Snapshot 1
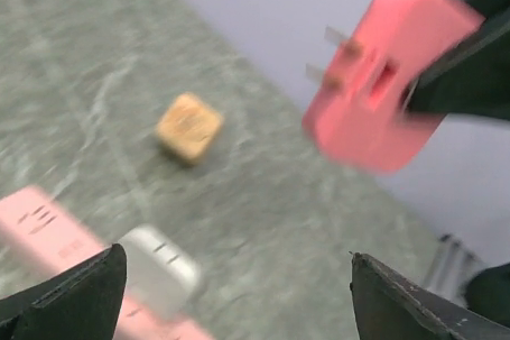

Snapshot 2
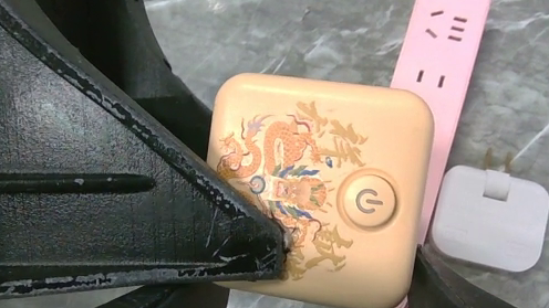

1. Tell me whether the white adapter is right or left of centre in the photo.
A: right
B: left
A
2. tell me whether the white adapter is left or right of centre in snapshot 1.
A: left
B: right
A
